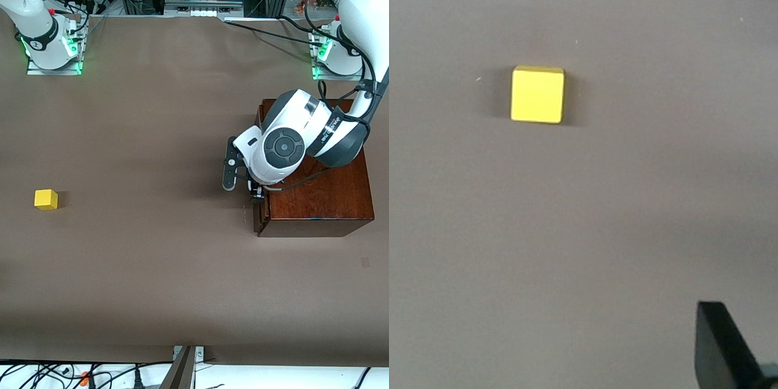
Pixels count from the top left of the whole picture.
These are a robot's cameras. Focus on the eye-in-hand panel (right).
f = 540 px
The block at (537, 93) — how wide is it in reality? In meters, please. 0.052 m
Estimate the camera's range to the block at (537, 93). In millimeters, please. 527 mm
